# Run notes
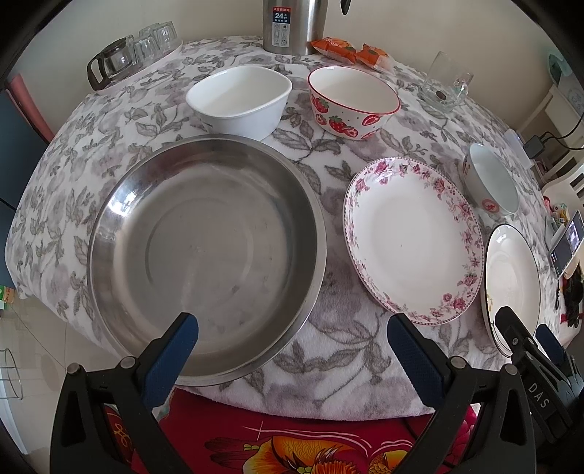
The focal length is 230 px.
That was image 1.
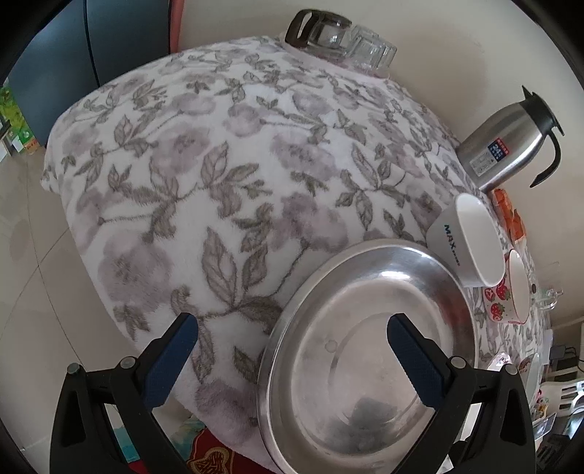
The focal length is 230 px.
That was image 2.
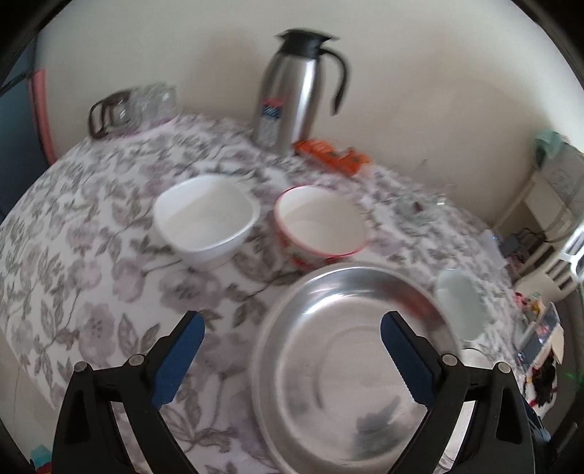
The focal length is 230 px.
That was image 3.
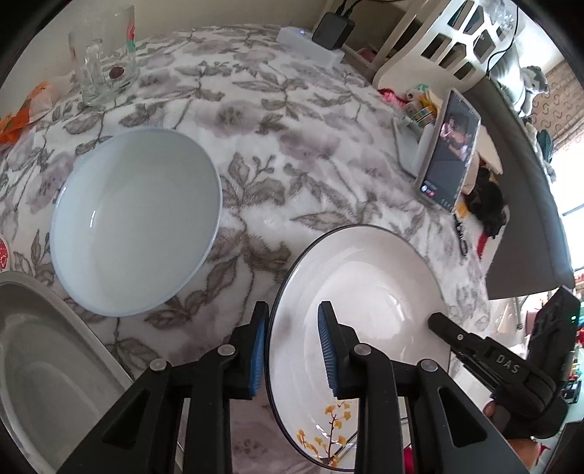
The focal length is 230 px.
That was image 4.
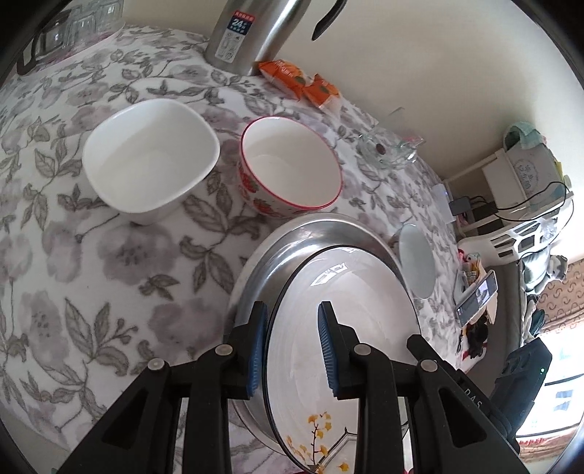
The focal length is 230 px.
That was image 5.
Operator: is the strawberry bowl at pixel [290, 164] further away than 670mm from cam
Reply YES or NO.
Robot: NO
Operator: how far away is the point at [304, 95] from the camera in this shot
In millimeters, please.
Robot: about 344mm
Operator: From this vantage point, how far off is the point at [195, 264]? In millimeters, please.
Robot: about 192mm
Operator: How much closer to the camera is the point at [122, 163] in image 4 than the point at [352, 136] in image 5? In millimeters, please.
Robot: 262mm
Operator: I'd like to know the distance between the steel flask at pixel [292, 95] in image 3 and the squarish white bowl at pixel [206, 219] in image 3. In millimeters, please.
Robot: about 274mm
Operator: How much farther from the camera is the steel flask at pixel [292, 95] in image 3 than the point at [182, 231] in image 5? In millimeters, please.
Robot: 147mm
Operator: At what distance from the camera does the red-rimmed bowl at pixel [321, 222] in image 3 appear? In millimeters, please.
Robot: about 322mm
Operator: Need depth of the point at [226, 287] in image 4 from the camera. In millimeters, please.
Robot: about 151mm
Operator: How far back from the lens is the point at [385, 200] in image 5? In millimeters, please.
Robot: about 372mm
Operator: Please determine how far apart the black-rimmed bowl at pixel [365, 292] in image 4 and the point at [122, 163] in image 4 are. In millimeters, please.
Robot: about 198mm
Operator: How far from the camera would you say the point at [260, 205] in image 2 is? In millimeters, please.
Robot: about 191mm
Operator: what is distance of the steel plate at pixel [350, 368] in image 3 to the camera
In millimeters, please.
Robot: about 191mm
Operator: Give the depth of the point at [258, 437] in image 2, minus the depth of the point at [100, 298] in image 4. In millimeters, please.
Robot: 41mm
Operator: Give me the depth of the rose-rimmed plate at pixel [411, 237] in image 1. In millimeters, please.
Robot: about 213mm
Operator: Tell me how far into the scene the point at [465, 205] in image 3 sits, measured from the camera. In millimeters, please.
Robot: about 549mm
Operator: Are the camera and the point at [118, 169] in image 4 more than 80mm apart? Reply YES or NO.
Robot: YES
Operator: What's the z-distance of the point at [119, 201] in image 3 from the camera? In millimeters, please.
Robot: about 277mm
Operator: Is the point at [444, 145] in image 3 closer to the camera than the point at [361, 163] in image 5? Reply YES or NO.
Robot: NO
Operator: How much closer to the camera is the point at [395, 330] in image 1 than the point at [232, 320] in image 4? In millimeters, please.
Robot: 51mm
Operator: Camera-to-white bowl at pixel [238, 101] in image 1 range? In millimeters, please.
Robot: about 258mm
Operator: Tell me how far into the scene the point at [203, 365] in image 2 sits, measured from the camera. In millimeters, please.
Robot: about 138mm
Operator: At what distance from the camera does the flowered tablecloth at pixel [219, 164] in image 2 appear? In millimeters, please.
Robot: about 194mm
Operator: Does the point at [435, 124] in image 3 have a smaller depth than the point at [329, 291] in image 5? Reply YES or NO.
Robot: NO
